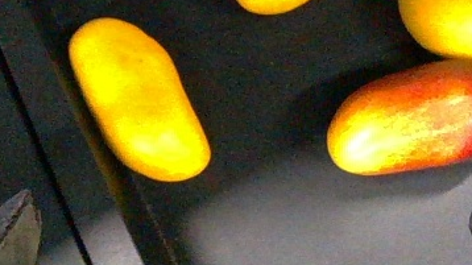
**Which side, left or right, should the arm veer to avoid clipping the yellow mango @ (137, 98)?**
Right

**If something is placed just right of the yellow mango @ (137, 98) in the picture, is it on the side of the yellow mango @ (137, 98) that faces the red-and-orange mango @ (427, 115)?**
Yes

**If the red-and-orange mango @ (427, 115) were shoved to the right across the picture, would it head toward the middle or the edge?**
The edge

